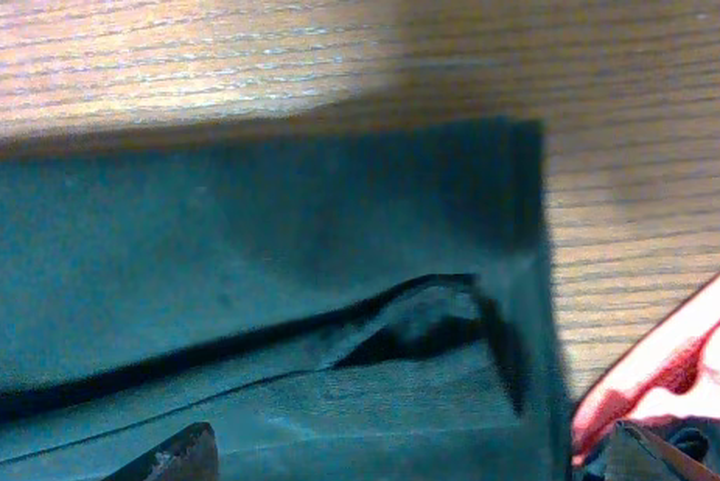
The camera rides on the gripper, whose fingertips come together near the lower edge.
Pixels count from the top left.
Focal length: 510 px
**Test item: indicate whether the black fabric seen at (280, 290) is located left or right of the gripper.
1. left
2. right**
1

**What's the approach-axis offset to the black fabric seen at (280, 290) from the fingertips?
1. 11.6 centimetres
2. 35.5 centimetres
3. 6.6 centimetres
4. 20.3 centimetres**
3

